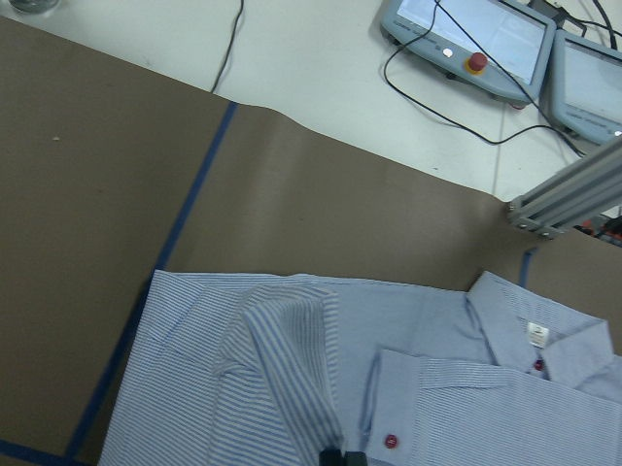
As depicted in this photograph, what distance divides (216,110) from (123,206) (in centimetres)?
15.1

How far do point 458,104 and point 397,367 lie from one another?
47.6cm

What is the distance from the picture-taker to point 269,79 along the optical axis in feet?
2.233

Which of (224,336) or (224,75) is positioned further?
(224,75)

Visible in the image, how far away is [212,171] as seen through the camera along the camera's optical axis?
484 mm

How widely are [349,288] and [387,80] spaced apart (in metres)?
0.409

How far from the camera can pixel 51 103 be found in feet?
1.562

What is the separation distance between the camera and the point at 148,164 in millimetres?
472

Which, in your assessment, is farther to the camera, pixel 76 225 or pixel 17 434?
pixel 76 225

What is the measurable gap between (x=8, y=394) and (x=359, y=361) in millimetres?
304

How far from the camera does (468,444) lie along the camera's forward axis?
426mm

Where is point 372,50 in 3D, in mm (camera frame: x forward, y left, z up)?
(742, -100, 303)

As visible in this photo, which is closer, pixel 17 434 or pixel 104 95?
pixel 17 434

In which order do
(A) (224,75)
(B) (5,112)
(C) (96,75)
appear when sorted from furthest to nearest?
1. (A) (224,75)
2. (C) (96,75)
3. (B) (5,112)

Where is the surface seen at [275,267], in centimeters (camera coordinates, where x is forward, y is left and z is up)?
(45.8, 3.6, -3.2)

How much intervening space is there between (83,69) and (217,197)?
0.212 metres

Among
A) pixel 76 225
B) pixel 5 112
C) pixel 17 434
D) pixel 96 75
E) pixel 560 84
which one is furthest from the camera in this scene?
pixel 560 84

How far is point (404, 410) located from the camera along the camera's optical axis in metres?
0.428

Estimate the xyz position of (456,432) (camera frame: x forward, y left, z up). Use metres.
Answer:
(0.428, -0.137, -0.187)

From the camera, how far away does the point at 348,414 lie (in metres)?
0.418

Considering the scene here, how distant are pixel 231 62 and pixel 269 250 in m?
0.358

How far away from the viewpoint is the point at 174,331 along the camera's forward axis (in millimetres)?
414

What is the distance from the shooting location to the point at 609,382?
0.477 meters
